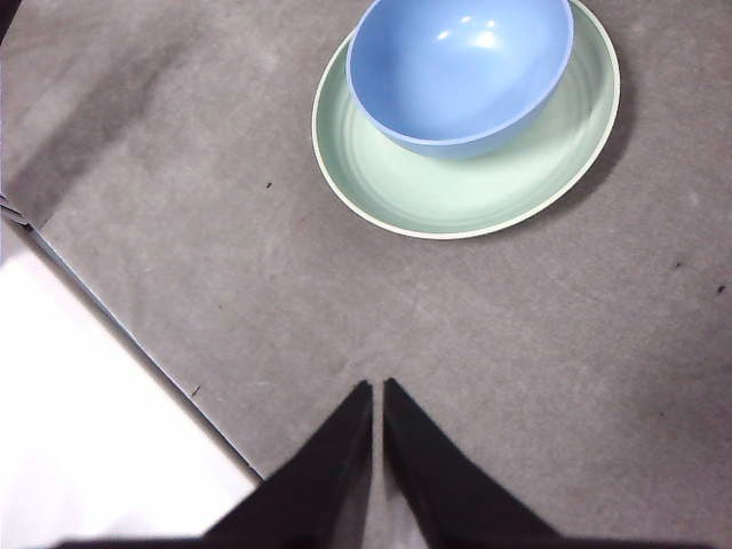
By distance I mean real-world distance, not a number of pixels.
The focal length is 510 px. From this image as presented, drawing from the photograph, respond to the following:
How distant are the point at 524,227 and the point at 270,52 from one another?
0.26 meters

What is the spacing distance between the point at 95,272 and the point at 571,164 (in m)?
0.36

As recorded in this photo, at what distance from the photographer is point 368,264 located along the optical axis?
349mm

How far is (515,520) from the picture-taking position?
6.9 cm

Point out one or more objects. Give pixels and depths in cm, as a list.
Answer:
- green plate (423,189): 34.8 cm
- bare desk (549,344): 30.0 cm
- blue bowl (460,71): 36.1 cm

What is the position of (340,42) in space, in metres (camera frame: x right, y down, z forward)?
(-0.028, -0.184, 0.413)

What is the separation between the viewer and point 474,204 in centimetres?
33.3

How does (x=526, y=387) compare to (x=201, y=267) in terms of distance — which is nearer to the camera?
(x=526, y=387)

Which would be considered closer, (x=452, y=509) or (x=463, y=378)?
(x=452, y=509)

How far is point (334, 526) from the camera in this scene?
7.4cm

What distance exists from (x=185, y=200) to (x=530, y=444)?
0.30 m

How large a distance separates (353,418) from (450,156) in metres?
0.24

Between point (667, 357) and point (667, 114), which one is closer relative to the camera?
point (667, 357)

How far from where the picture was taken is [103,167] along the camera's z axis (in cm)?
44.1

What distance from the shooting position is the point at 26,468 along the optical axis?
37.0 cm

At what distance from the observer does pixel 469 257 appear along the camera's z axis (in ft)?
1.08

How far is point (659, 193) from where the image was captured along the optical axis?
0.31m

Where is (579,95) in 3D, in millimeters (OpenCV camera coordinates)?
(129, -112, 327)
